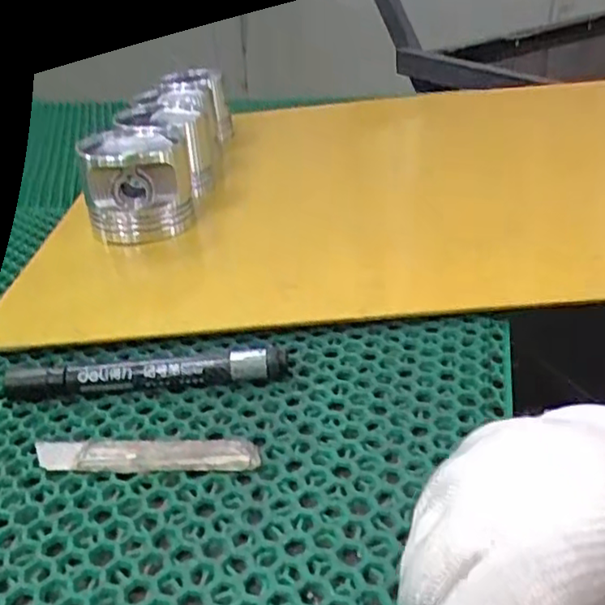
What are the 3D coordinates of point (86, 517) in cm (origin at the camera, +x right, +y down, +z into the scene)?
(-8.9, 8.8, 26.5)

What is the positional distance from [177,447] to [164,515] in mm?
35

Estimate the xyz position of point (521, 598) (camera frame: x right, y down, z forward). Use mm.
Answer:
(41, 55, 120)

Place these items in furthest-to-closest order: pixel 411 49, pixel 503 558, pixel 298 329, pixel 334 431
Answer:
pixel 411 49, pixel 298 329, pixel 334 431, pixel 503 558

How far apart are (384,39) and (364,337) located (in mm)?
862

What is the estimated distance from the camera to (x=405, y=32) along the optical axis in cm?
108.2

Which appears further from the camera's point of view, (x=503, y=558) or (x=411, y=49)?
(x=411, y=49)

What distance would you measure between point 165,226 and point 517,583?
41.1 cm

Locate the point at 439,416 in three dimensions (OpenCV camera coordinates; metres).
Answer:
(0.064, 0.053, 0.303)

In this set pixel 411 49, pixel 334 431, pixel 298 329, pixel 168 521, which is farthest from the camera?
pixel 411 49

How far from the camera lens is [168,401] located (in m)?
0.327

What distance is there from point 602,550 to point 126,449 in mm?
220

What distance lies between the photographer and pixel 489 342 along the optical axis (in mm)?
348

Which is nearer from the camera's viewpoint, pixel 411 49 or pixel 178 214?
pixel 178 214

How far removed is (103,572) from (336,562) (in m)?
0.088

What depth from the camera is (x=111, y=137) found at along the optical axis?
49.3 cm

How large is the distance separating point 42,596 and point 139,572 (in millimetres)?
36

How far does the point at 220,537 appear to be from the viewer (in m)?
0.255

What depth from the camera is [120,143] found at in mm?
496

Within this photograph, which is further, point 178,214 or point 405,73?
point 405,73

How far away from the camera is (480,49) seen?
2.932 feet

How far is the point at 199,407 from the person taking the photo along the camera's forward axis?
1.055 feet

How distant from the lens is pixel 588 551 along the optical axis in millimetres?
125
